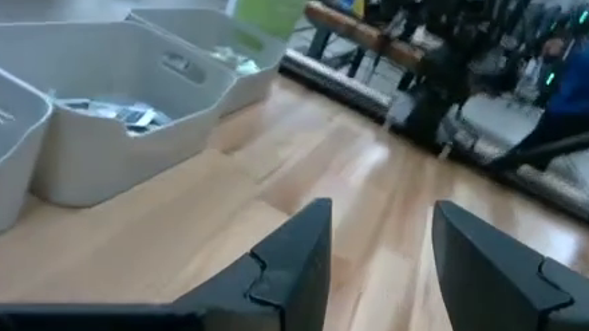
What's the camera depth reading for the spot at pixel [529, 268] (cm)? Round it.
=> ~7 cm
What's the camera depth reading for the spot at pixel [181, 86] (cm)? Round it.
=> ~48 cm
What's the camera depth reading for the spot at pixel [147, 270] (cm)? Round it.
=> ~30 cm
What's the camera depth reading for the spot at pixel [58, 11] (cm)? Round it.
=> ~315 cm
What's the camera depth reading for the spot at pixel [471, 140] (cm)? Round it.
=> ~74 cm
What's the camera depth reading for the spot at pixel [51, 43] (cm)? Round it.
=> ~40 cm
